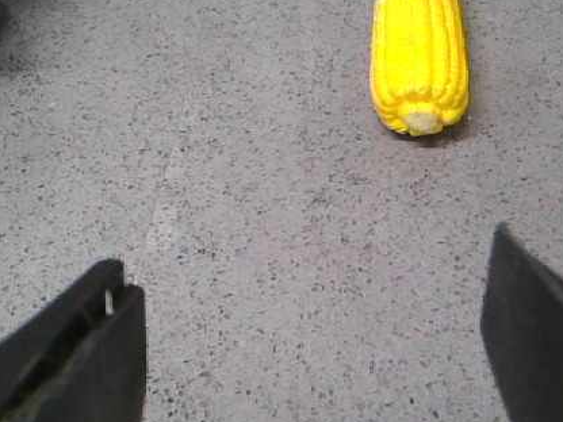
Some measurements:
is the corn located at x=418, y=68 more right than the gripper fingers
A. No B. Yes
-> B
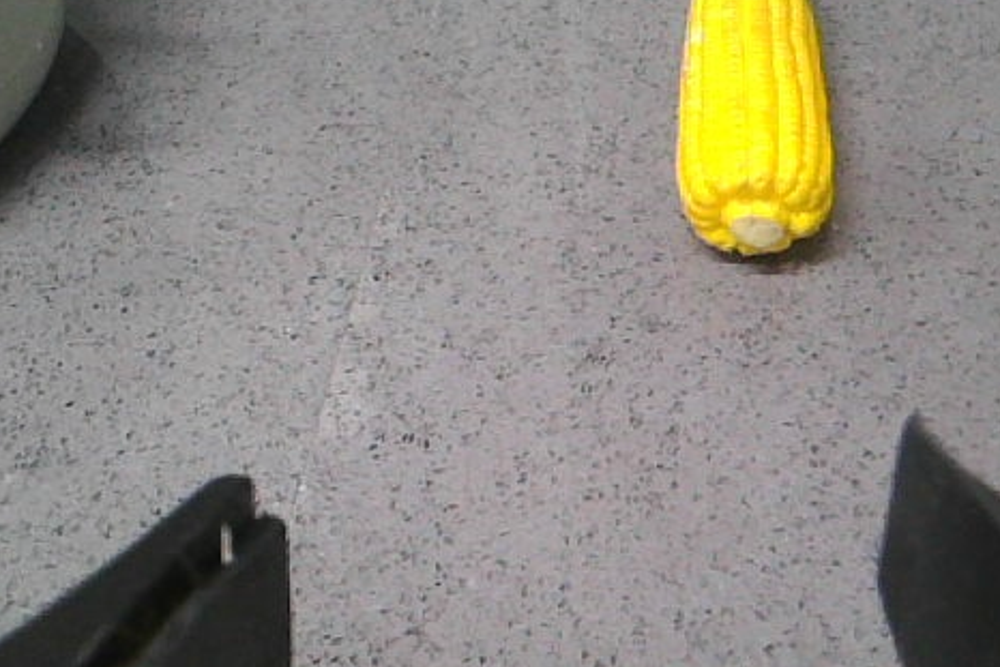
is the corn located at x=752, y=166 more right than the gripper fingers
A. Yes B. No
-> A
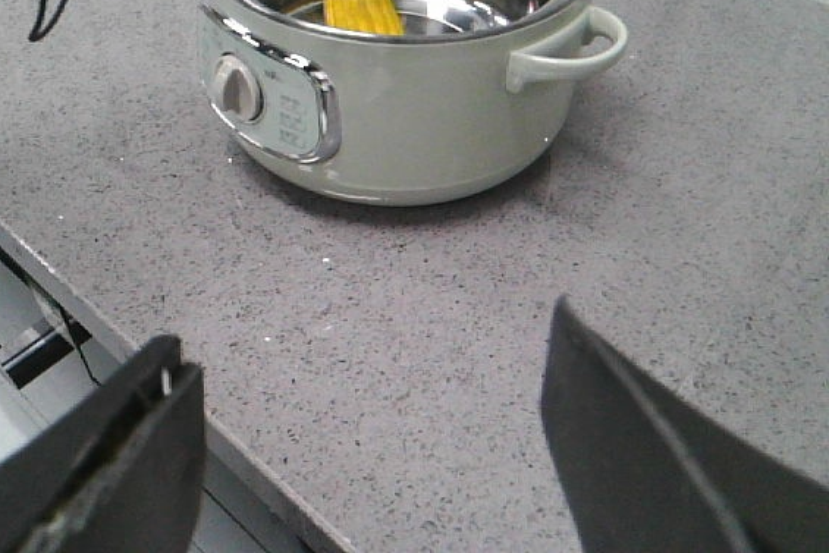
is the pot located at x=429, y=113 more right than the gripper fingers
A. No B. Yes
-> B
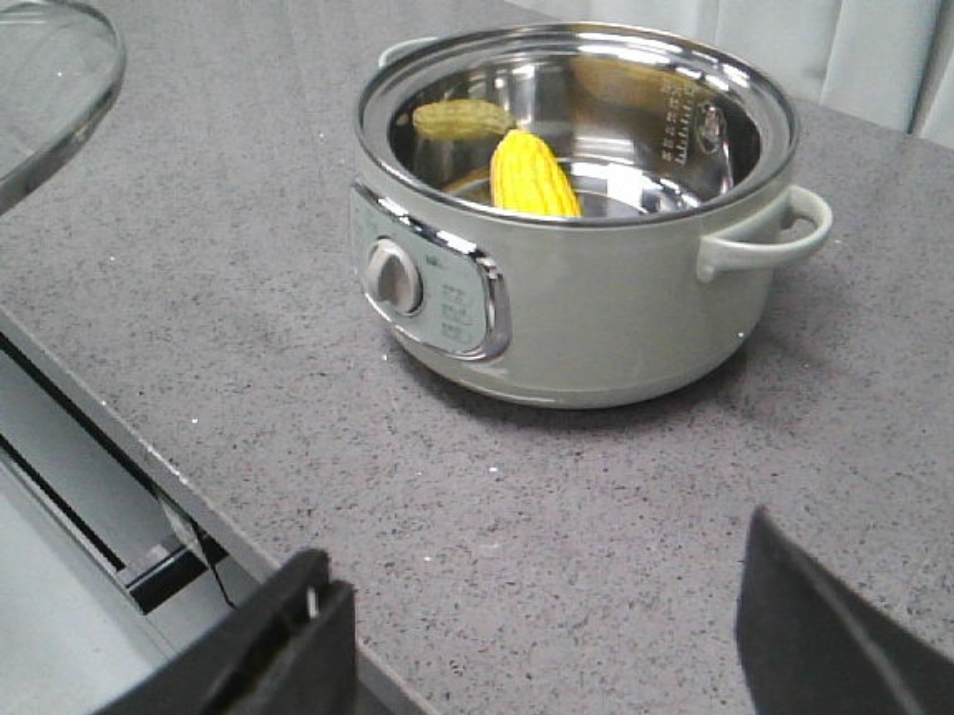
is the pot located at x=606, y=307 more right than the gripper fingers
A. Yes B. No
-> A
